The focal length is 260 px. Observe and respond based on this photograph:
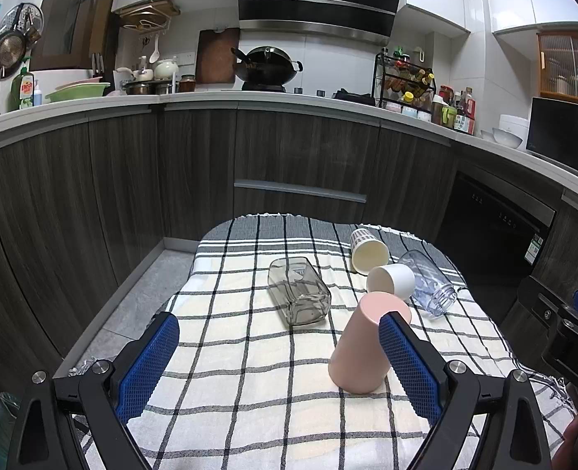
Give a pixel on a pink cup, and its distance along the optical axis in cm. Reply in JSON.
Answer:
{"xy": [359, 347], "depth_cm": 23.1}

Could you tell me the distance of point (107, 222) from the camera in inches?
29.84

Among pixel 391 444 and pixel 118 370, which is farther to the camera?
pixel 391 444

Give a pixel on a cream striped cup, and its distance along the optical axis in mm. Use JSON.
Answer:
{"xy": [369, 248], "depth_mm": 457}

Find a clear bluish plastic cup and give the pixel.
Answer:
(431,283)

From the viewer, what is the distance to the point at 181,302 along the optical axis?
35.1 cm

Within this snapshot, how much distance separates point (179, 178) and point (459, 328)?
1193mm

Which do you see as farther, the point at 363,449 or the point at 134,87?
the point at 134,87

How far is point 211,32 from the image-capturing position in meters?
1.187

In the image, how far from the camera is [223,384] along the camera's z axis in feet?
0.800

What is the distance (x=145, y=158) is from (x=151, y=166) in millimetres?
66

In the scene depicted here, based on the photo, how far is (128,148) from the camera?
810mm

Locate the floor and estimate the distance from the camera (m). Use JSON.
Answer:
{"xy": [137, 306], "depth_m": 0.917}

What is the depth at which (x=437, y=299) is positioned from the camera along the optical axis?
0.356 metres

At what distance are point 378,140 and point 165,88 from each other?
1253 millimetres

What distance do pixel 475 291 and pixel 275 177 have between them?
95.3cm

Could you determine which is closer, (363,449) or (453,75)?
(363,449)

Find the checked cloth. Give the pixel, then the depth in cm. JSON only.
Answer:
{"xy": [240, 376], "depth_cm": 25.7}

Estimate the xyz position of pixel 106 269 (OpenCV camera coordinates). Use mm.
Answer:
(-688, 124, 778)

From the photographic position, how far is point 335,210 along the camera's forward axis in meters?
1.139

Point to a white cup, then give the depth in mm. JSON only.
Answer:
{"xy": [392, 279], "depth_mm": 364}

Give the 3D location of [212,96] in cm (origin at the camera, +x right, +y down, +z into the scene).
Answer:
(-31.1, -58.0, 91.5)

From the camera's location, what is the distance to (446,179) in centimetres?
101.6
